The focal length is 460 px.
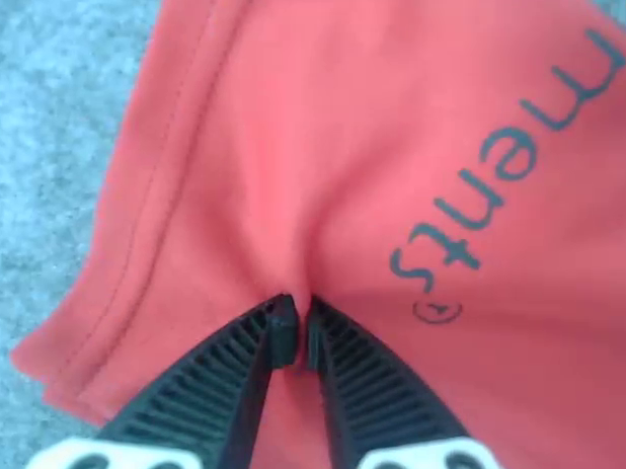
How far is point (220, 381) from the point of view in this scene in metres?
0.095

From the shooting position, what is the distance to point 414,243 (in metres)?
0.115

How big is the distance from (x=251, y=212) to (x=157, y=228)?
2.4cm

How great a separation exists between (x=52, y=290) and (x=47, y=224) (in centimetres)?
1.8

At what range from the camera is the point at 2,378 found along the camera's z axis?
0.130 m

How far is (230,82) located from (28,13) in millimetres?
50

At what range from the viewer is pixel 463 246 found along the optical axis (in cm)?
11.4

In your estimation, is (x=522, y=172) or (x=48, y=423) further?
(x=48, y=423)

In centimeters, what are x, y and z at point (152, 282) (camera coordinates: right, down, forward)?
(-4.1, 1.2, 11.9)

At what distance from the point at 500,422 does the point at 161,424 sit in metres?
0.088

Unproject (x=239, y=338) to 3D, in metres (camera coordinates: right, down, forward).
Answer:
(-0.018, 0.025, 0.110)

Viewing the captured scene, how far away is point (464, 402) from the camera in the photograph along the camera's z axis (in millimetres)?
121

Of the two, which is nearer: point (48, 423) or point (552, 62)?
point (552, 62)

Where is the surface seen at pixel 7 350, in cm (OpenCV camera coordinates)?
(-8.4, 3.2, 12.9)

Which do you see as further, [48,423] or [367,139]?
[48,423]

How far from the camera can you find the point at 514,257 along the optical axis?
0.113m

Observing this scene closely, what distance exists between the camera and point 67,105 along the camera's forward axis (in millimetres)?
113

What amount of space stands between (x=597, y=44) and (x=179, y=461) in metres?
0.120

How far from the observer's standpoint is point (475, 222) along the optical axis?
0.112 metres

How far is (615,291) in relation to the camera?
0.111 m
